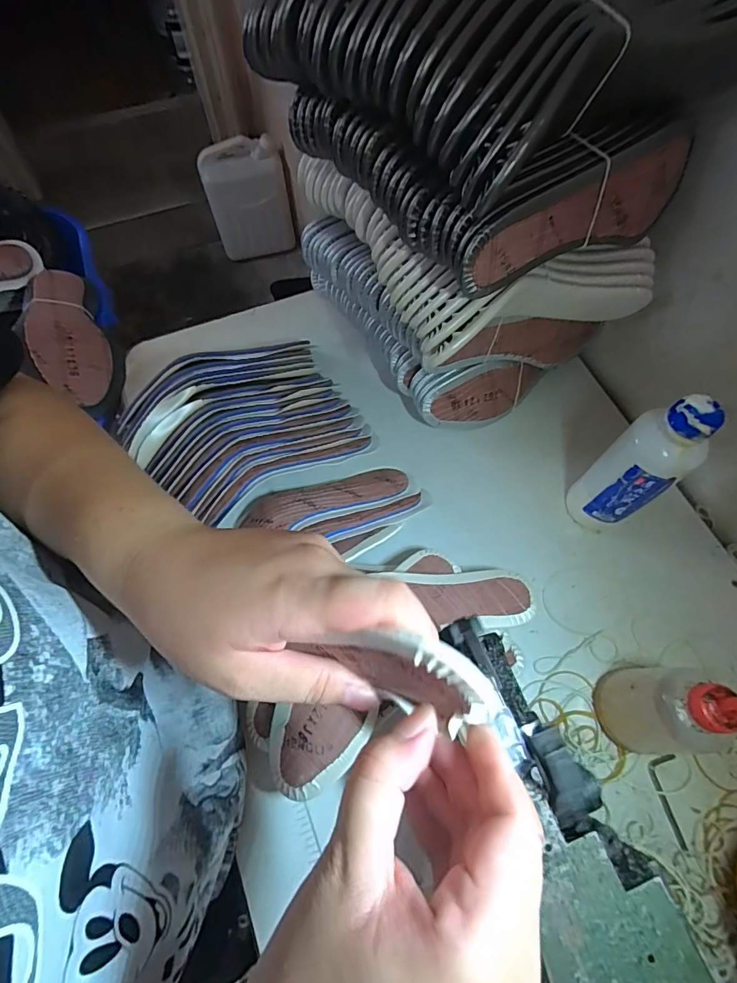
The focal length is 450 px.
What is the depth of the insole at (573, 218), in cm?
29.6
